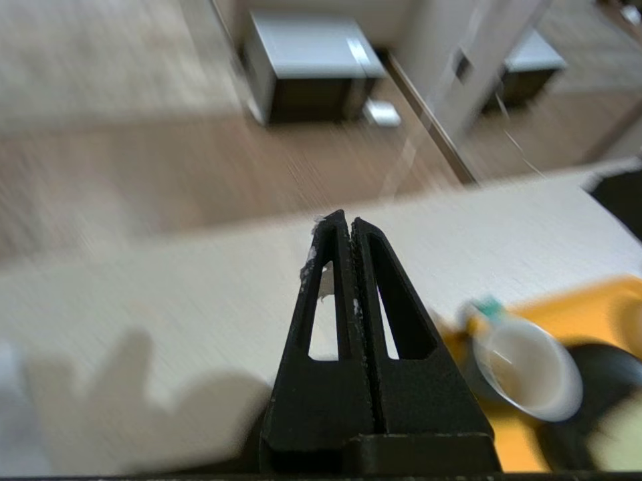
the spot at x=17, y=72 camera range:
164.7 cm
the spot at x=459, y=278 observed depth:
55.2 cm
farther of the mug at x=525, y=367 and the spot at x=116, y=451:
the mug at x=525, y=367
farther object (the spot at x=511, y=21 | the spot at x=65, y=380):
the spot at x=511, y=21
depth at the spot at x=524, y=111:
226.2 cm
